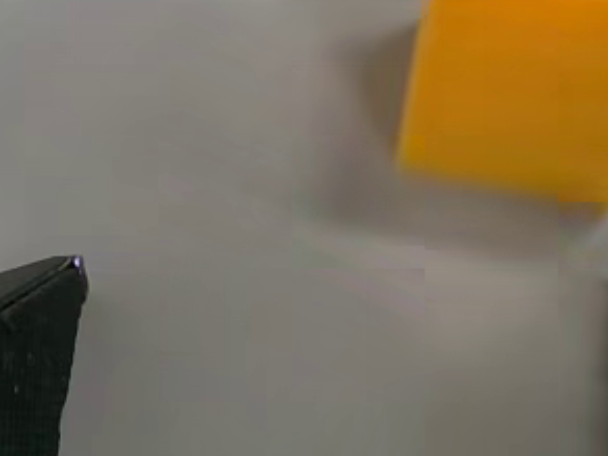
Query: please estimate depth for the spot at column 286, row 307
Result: Close to 0.099 metres.
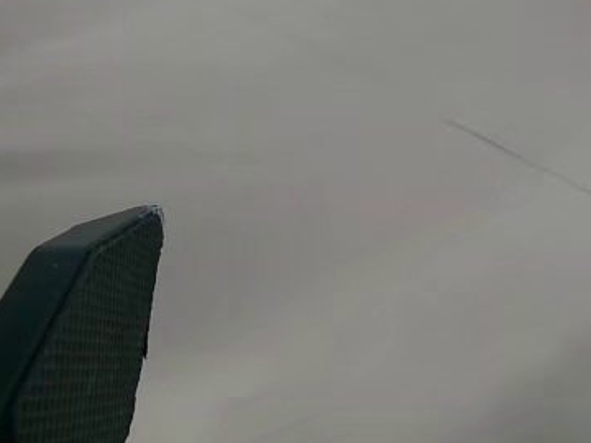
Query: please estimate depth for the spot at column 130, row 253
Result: Close to 0.088 metres.
